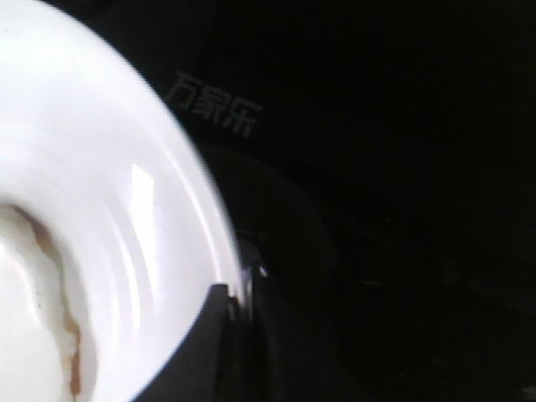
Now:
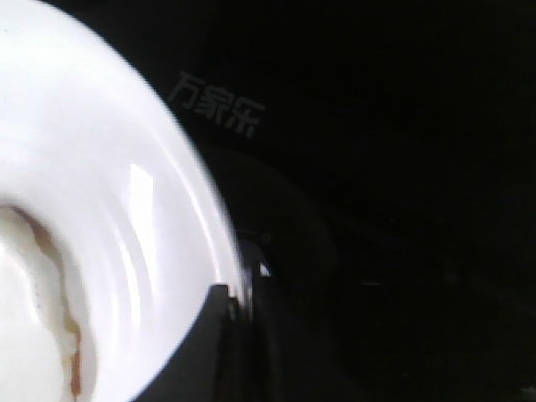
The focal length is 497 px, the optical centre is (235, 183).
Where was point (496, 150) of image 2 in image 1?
[494, 150]
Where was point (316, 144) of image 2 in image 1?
[313, 144]
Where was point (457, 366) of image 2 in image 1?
[456, 367]
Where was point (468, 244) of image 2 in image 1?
[467, 244]
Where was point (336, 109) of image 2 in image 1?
[334, 109]
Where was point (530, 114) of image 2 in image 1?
[529, 114]
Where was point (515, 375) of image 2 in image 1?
[514, 377]
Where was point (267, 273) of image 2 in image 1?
[264, 273]
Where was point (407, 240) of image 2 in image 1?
[405, 240]
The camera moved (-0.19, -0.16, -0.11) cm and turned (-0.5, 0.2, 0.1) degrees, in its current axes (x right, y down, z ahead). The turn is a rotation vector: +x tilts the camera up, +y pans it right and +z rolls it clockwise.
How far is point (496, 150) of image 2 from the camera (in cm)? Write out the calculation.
Same point in image 1: (494, 150)
Lens distortion: small
With the camera's turn undone = (494, 150) rotated by (0.5, -0.2, -0.1) degrees = (492, 145)
Shift in y = 145 - 150 = -5 px, too small to triangulate
Depth by eye ≈ 18.0 cm
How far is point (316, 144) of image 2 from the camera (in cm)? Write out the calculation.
Same point in image 1: (313, 144)
Lens distortion: small
With the camera's turn undone = (313, 144) rotated by (0.5, -0.2, -0.1) degrees = (311, 140)
Shift in x = 311 - 316 = -5 px, too small to triangulate
Depth by eye ≈ 19.9 cm
